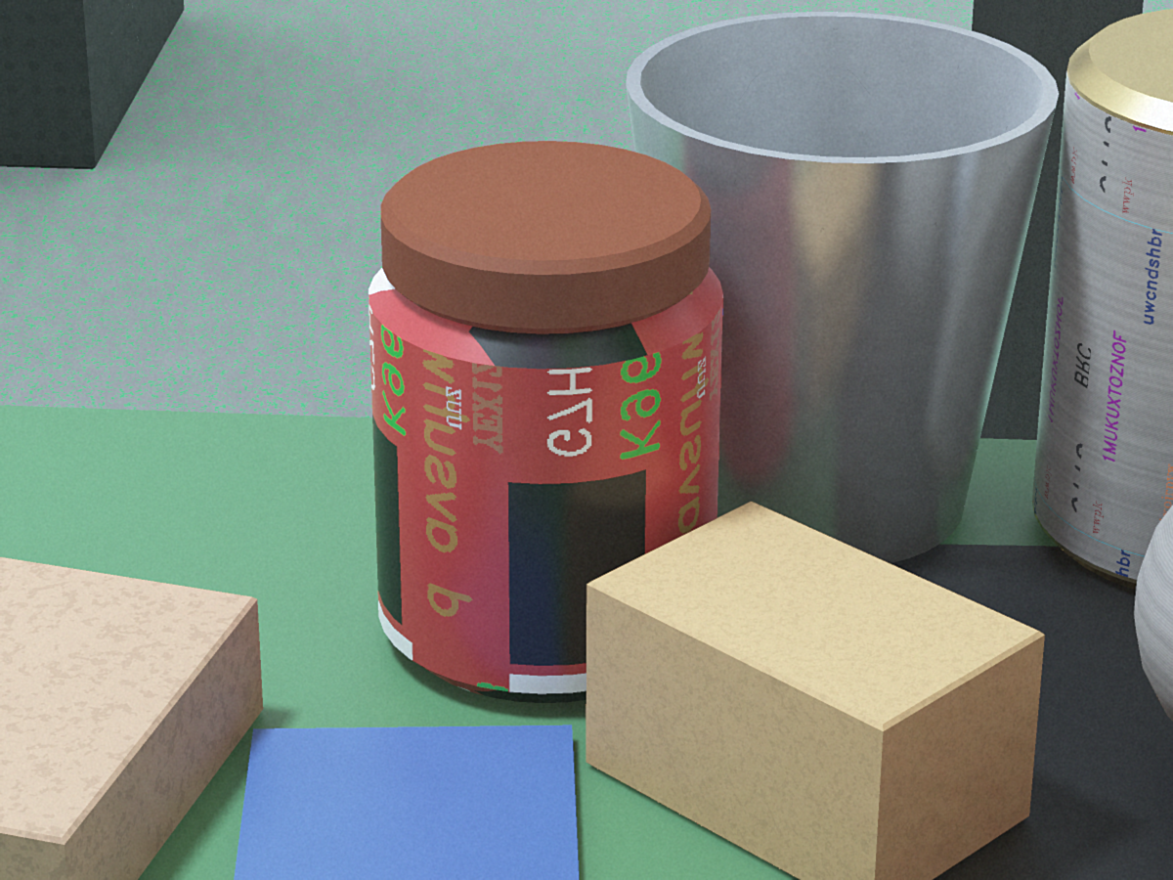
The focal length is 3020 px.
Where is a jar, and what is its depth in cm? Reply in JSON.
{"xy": [536, 400], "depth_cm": 56.7}
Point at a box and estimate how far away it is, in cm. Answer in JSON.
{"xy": [811, 700], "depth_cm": 53.1}
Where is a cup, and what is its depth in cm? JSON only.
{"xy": [853, 251], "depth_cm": 60.7}
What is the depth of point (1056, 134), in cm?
201.9
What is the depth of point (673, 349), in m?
0.57
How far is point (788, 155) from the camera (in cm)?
59.9
